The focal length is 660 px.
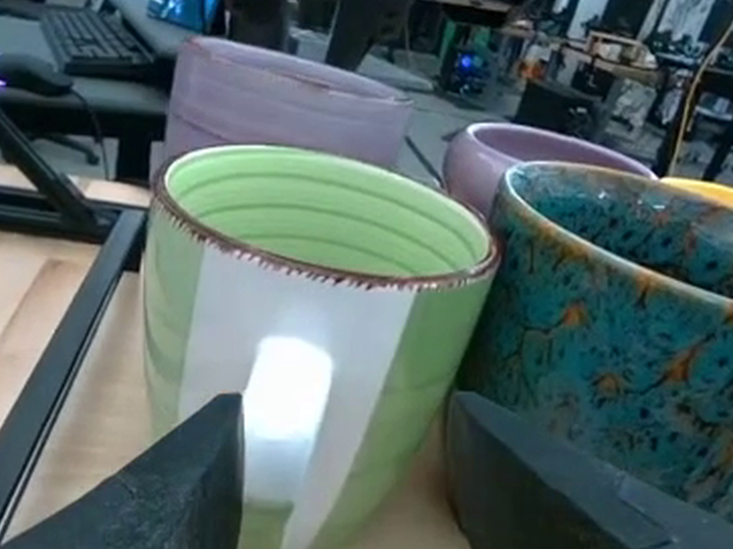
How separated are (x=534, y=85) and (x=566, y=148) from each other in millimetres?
4857

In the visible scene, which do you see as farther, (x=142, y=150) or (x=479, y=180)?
(x=142, y=150)

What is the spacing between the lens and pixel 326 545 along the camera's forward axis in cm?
17.5

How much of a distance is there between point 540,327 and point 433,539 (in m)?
0.098

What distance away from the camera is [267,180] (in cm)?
19.4

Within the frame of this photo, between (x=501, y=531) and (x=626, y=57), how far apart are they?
16.785 feet

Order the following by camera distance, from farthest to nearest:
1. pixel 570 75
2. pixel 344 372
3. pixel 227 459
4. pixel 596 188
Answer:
pixel 570 75 > pixel 596 188 > pixel 344 372 > pixel 227 459

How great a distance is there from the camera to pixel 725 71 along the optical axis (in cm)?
387.6

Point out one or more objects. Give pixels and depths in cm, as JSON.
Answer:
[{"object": "green mug", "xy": [318, 344], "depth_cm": 13.0}]

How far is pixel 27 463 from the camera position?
15.8cm

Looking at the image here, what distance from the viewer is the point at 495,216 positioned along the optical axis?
0.176m

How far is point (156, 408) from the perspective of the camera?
0.166 metres

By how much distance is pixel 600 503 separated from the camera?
0.227ft

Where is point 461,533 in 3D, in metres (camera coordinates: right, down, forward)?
(0.032, 0.088, 0.222)

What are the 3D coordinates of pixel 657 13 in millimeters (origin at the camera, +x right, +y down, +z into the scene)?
(1972, -1788, 4791)

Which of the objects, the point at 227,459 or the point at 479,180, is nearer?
the point at 227,459

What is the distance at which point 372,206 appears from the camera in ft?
0.655

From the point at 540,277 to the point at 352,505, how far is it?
2.87 inches
